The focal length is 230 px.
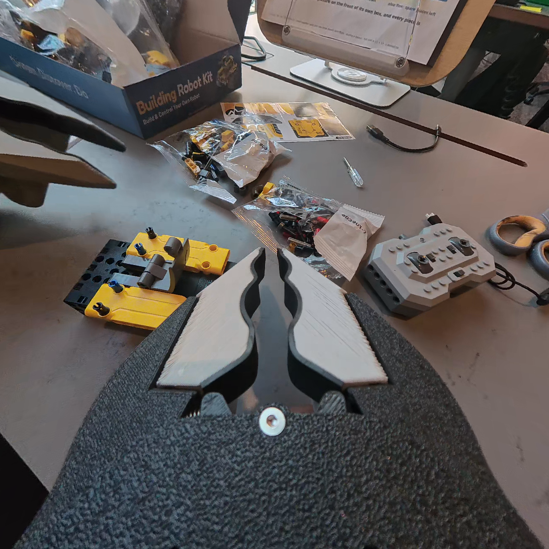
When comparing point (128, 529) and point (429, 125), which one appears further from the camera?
point (429, 125)

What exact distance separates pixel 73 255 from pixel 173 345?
19.4 cm

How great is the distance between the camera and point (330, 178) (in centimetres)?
29.4

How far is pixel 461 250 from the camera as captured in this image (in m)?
0.19

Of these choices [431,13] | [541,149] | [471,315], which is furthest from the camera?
[541,149]

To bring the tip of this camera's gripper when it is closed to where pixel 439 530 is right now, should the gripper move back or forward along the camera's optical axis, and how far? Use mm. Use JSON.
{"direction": "back", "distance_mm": 115}

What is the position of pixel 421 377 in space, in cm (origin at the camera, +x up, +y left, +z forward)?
(-2.9, -4.2, 6.5)

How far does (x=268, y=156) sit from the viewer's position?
0.27m

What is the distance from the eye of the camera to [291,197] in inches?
9.83

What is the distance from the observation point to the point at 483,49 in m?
1.19

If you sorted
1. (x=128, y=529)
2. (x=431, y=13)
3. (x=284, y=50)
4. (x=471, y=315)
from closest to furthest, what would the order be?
(x=128, y=529) < (x=471, y=315) < (x=431, y=13) < (x=284, y=50)

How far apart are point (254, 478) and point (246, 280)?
72mm

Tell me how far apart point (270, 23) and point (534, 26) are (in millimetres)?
1491

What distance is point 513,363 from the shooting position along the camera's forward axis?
18.1 cm

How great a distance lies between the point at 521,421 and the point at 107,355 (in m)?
0.29

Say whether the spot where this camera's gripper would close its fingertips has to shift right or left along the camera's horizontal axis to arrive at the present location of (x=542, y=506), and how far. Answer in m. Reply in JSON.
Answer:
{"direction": "right", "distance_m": 0.157}

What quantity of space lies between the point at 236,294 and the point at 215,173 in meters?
0.22

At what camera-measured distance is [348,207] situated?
0.26m

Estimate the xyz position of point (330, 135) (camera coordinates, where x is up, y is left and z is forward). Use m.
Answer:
(0.214, -0.087, 0.355)

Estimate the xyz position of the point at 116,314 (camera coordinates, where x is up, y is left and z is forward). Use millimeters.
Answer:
(-25, 98, 143)

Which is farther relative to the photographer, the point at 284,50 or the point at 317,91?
the point at 284,50

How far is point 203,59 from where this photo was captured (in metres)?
0.32

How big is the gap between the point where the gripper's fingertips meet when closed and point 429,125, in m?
0.45

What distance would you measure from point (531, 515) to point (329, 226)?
0.708 ft

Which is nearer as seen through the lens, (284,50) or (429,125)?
(429,125)

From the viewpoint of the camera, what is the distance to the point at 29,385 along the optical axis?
0.478 ft

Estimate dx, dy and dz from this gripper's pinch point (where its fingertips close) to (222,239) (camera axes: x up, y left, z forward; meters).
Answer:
(0.020, 0.050, 0.072)
